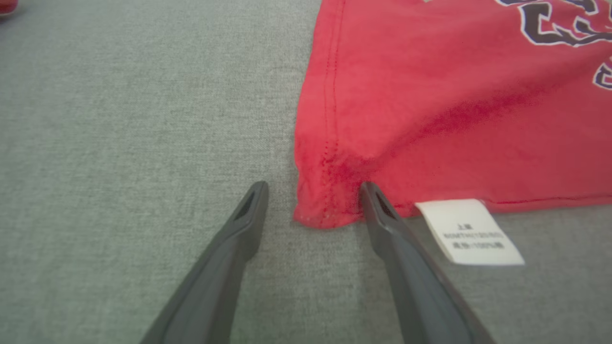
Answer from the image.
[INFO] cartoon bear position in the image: Not in this picture
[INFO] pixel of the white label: <471, 232>
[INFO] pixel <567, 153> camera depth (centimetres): 11.4
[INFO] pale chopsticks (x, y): Pale chopsticks not found
